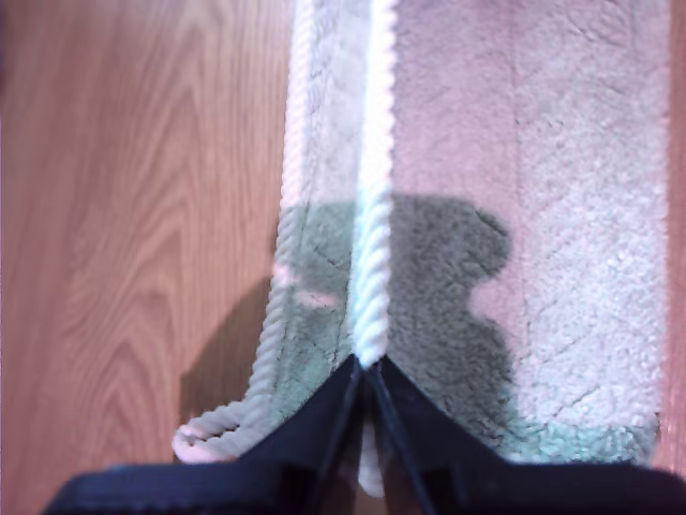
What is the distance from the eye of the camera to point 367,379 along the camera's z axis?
0.119m

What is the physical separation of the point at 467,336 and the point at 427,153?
0.076m

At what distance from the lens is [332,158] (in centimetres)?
21.0

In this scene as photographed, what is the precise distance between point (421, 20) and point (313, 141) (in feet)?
0.226

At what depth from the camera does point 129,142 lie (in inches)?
9.97

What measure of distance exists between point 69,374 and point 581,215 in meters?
0.246

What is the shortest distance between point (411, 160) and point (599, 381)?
10.9 cm

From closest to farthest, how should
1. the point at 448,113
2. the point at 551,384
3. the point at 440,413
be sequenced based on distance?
the point at 440,413
the point at 551,384
the point at 448,113

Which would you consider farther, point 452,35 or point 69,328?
point 69,328

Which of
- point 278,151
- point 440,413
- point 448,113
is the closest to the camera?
point 440,413

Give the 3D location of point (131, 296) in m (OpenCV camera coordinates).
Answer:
(-0.108, 0.016, 0.240)

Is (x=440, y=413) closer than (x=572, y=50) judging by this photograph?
Yes

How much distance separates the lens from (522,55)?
194 millimetres

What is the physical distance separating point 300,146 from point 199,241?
0.220ft

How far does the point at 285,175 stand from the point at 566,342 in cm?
13.4

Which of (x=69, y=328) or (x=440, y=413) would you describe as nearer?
(x=440, y=413)

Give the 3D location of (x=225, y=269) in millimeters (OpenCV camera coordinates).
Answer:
(-58, 3, 226)

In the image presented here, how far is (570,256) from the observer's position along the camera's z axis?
0.177 meters

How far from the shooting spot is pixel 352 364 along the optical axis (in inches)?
4.81

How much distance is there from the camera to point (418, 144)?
0.664ft

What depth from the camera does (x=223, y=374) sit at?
0.219m

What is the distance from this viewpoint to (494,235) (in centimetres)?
18.7

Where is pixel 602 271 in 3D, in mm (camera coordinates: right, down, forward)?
(90, 3, 174)
